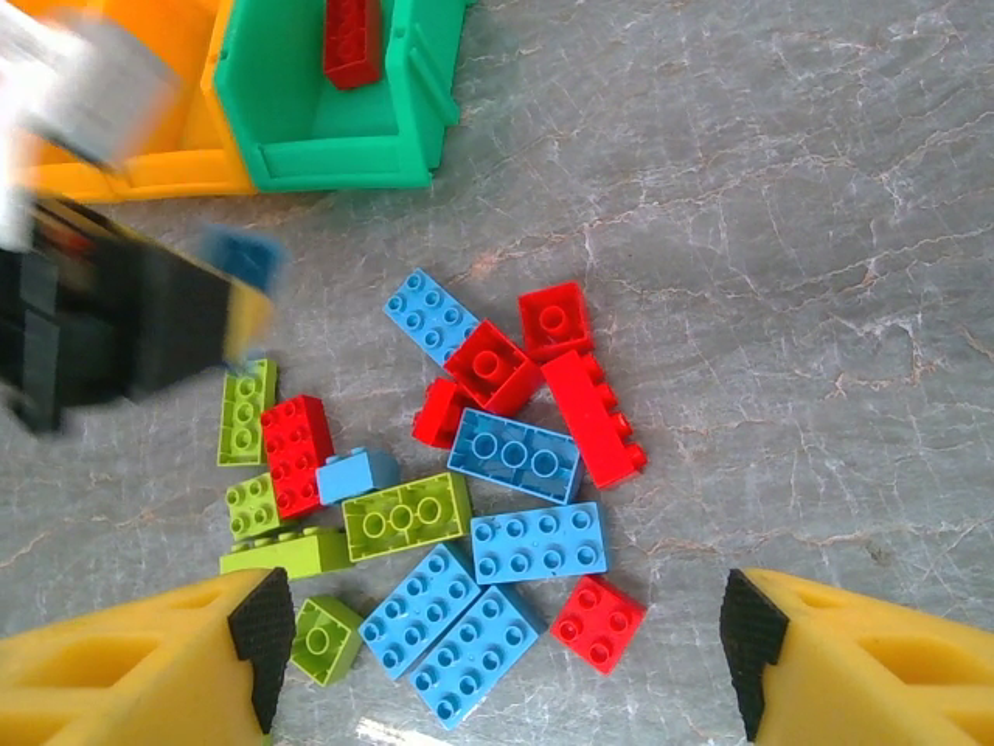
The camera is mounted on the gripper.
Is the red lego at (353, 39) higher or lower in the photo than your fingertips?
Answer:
higher
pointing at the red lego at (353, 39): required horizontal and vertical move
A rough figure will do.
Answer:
10 centimetres left, 9 centimetres up
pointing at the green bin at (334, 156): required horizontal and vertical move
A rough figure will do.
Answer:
10 centimetres left, 3 centimetres up
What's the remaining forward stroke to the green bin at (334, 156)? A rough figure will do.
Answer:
30 centimetres
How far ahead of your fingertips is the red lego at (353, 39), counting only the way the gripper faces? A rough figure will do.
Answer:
38 centimetres
